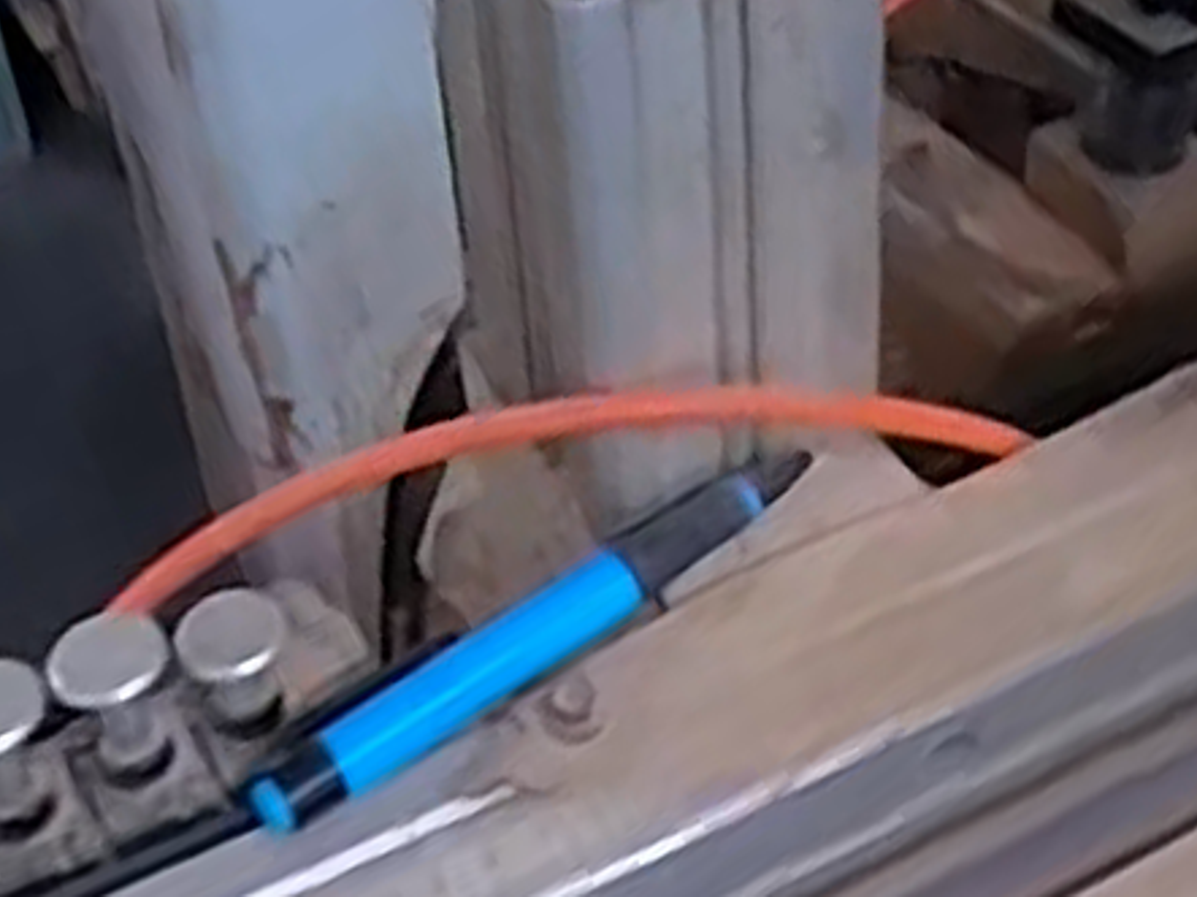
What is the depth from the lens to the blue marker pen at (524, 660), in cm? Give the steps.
Edge pixels: (252, 816), (811, 458)
True size across the view ~ 12.3 cm
Apparent size = sqrt((811 - 252)**2 + (816 - 458)**2) = 664 px
Focal length ~ 1870 px
Depth = focal length * true size / apparent size = 1870 * 12.3 / 664 = 34.6 cm
